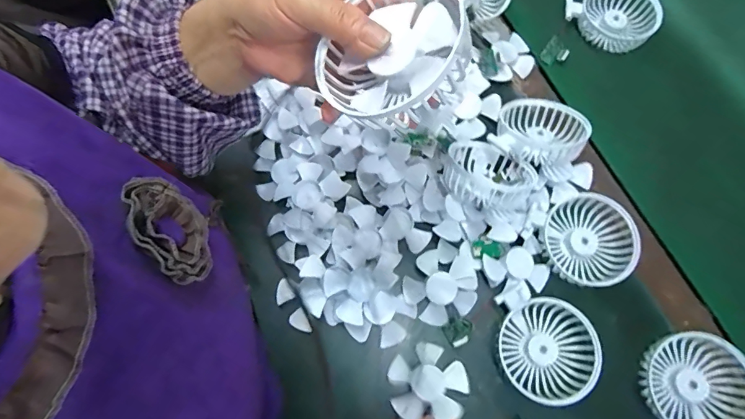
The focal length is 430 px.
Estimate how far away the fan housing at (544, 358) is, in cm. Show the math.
Edge pixels: (551, 297), (551, 406)
True size: about 10.0 cm
Size in pixels = 406 - 297 = 109 px
Depth = focal length * true size / size in pixels = 430 * 10.0 / 109 = 39.4 cm
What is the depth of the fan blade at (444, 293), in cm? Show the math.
Edge pixels: (461, 252), (461, 315)
True size: about 6.2 cm
Size in pixels = 315 - 252 = 63 px
Depth = focal length * true size / size in pixels = 430 * 6.2 / 63 = 42.3 cm
